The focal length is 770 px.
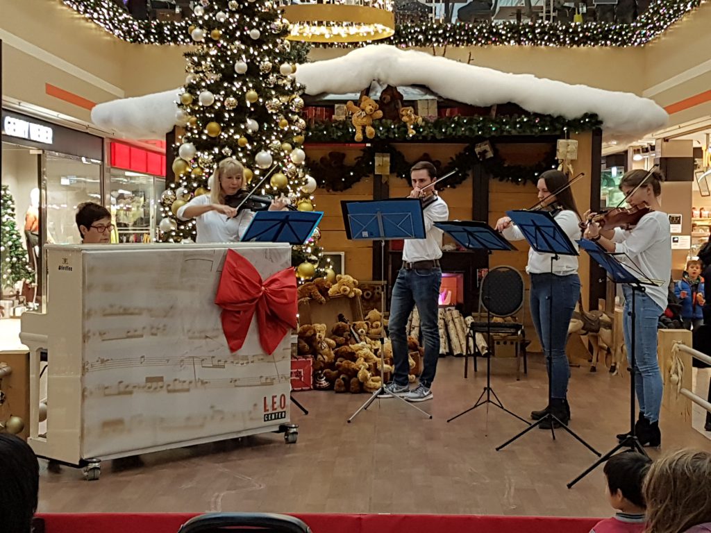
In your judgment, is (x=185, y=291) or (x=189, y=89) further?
(x=189, y=89)

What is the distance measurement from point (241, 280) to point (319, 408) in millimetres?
1535

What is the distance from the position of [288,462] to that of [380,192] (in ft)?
16.3

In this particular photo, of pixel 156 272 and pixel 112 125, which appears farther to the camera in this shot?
pixel 112 125

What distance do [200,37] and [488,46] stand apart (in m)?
6.29

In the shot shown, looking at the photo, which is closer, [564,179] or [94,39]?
[564,179]

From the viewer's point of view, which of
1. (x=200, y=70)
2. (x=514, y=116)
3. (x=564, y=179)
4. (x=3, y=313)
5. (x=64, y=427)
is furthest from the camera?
(x=3, y=313)

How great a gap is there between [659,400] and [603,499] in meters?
1.05

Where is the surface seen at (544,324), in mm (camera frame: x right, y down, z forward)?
(1165, 358, 4773)

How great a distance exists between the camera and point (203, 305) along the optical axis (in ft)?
13.5

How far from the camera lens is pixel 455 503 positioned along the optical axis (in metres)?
3.45

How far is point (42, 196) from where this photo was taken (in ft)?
34.5

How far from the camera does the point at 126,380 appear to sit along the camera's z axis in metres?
3.86

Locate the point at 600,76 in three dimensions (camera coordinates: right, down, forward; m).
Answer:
(3.71, -2.87, 11.68)

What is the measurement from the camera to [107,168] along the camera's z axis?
41.0 feet

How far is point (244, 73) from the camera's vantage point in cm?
687

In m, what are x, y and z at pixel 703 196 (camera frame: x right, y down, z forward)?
(5.24, -1.05, 11.63)

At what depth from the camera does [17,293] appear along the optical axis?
410 inches

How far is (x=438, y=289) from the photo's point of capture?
534 centimetres

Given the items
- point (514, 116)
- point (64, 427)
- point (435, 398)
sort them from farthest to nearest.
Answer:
point (514, 116) → point (435, 398) → point (64, 427)

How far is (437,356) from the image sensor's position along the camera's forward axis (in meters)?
5.45

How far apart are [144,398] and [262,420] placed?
72 cm

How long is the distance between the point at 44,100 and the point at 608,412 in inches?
312
